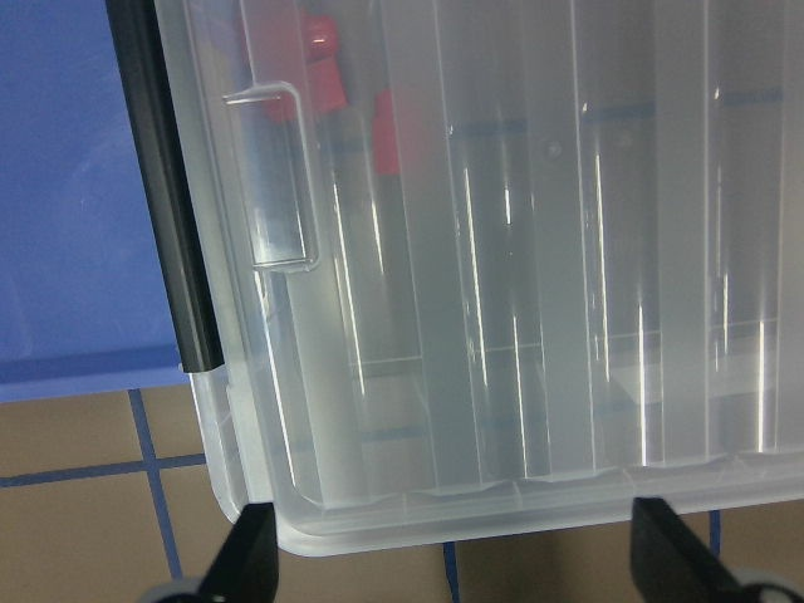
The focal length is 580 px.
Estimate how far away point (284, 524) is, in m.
0.30
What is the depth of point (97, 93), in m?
0.41
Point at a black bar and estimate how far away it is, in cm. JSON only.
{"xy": [191, 333], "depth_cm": 27.5}
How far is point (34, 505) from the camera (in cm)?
48.6
